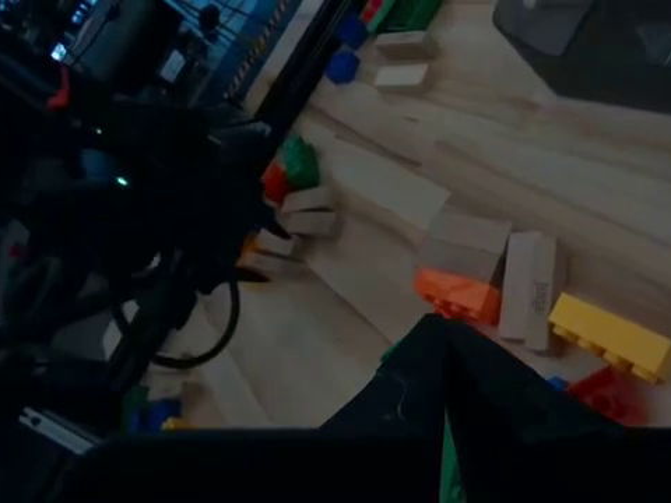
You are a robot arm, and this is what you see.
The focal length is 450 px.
If the robot picked up the tan wooden block at pixel (410, 46), it would carry it to the yellow brick at pixel (640, 347) by moving it to the right in the frame.
Along the image's vertical axis, the yellow brick at pixel (640, 347) is displaced from the tan wooden block at pixel (410, 46) in this direction: down.
the tan wooden block at pixel (410, 46) is the destination; in depth from the camera, the yellow brick at pixel (640, 347) goes farther
